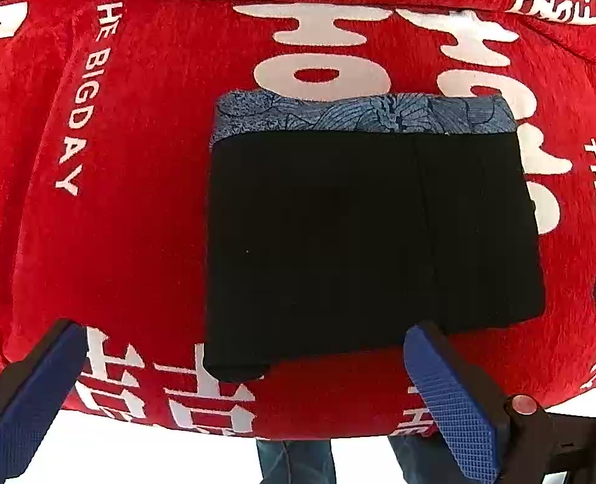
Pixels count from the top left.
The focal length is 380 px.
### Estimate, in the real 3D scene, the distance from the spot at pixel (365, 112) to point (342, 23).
About 18.9 centimeters.

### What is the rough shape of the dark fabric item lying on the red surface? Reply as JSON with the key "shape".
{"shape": "rectangular"}

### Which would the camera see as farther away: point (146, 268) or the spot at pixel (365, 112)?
Point (146, 268) sits farther back.

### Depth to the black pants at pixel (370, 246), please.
27.0 centimeters.

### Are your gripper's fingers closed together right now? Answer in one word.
No

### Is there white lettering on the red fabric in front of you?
Yes, the red fabric has white lettering on it.

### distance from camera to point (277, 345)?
Roughly 26.0 centimeters from the viewpoint.

